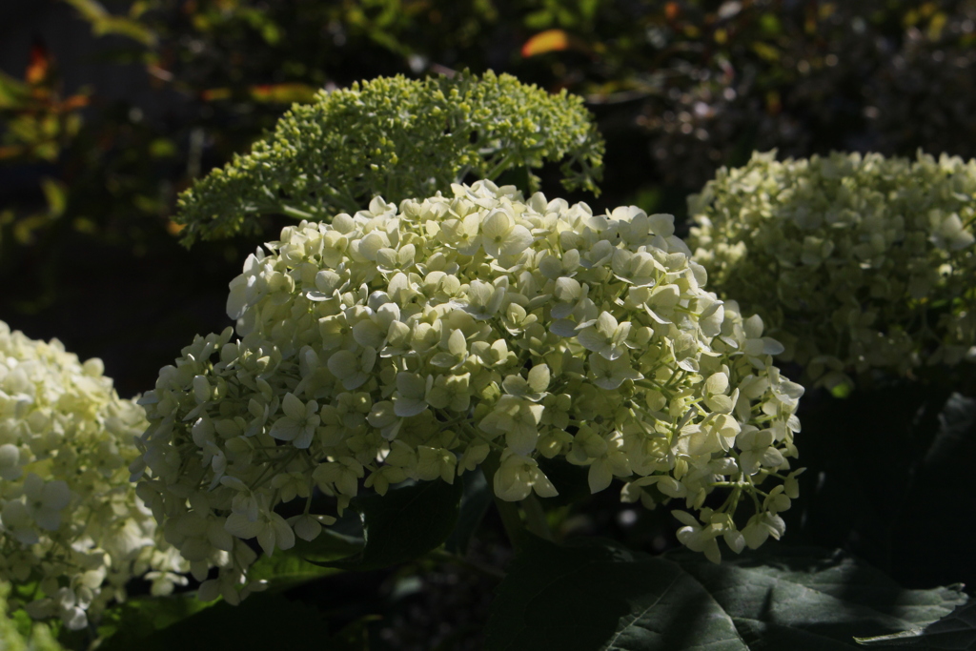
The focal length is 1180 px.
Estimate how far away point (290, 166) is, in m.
0.42
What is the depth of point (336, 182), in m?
0.43
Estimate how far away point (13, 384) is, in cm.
43.2
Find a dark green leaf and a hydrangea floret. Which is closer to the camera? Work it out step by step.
Dark green leaf: at (404, 523), depth ≈ 38.0 cm
Hydrangea floret: at (469, 376), depth ≈ 34.0 cm
Comparison: 34.0 < 38.0
Closer: hydrangea floret
